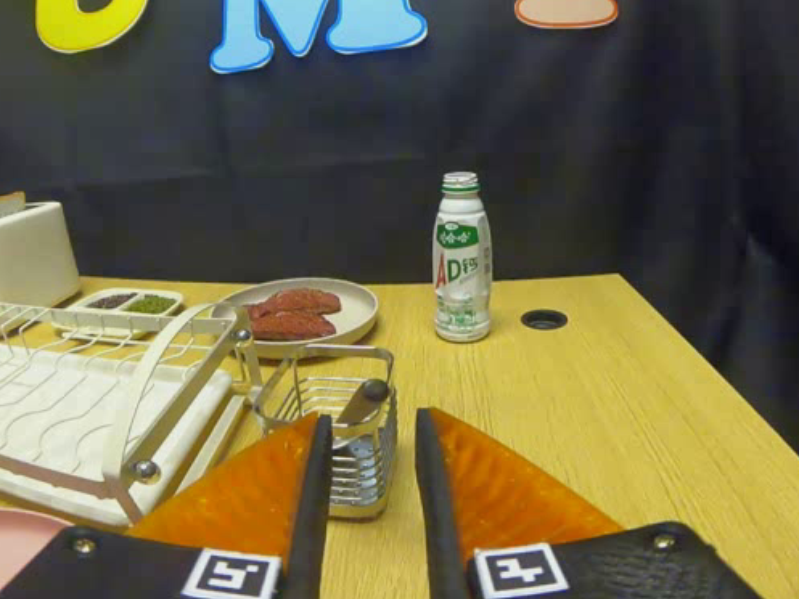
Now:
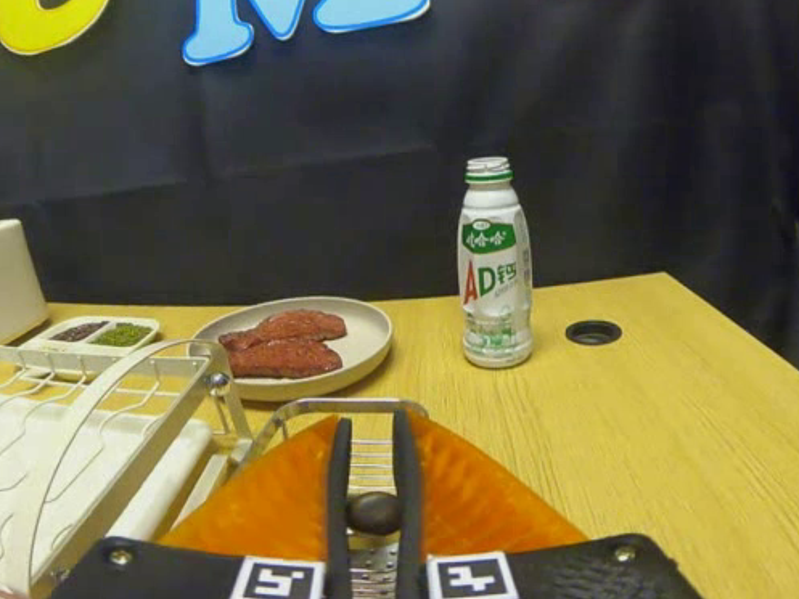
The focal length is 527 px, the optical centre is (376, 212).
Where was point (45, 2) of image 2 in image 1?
[84, 6]
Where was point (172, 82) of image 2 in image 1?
[199, 86]
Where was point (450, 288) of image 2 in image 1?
[427, 276]
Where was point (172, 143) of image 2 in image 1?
[198, 141]
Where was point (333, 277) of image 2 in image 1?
[332, 263]
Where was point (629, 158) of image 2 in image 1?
[593, 172]
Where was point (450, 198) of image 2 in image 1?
[432, 202]
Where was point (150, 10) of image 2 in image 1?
[180, 20]
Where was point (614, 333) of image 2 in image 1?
[561, 321]
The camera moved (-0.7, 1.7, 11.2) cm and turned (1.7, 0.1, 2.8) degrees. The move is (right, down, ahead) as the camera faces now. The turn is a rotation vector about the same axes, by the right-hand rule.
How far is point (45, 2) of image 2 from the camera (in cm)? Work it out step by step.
In image 1: (84, 6)
Lens distortion: too large to triangulate
Depth by eye ~ 65.5 cm
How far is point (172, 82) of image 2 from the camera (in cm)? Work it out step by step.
In image 1: (199, 86)
Lens distortion: too large to triangulate
Depth by eye ~ 65.4 cm
